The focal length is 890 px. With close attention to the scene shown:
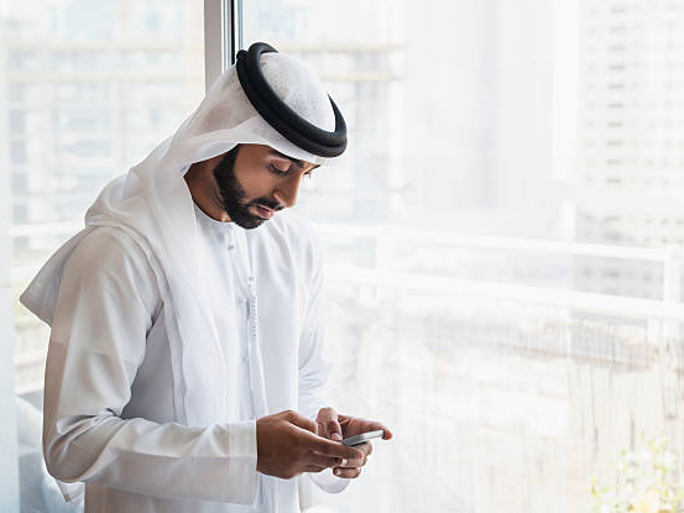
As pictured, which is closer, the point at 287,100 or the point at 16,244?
the point at 287,100

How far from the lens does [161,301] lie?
4.44ft

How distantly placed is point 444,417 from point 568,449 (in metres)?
0.35

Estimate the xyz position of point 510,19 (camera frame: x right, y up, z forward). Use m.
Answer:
(0.35, 0.49, 1.84)

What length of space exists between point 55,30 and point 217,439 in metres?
1.44

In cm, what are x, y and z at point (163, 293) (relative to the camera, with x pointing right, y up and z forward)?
(-27, -6, 134)

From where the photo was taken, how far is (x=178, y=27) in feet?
8.12

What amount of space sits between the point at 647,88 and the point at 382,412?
109cm

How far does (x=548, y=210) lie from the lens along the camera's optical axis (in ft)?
5.93

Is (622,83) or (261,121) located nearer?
(261,121)

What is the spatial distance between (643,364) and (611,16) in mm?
682

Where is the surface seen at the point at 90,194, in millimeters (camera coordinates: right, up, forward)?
(-691, 170, 2439)

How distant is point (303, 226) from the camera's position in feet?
5.40

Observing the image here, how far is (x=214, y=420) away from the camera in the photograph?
1402 millimetres

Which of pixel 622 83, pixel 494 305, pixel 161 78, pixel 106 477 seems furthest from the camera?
pixel 161 78

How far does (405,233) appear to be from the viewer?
212cm

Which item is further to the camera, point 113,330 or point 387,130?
point 387,130

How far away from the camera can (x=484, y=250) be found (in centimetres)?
195

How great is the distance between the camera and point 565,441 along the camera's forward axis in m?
1.92

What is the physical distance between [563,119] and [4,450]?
1603 millimetres

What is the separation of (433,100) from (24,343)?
48.9 inches

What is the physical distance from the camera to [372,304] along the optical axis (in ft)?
7.50

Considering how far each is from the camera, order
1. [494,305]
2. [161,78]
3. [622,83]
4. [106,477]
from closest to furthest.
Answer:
[106,477]
[622,83]
[494,305]
[161,78]
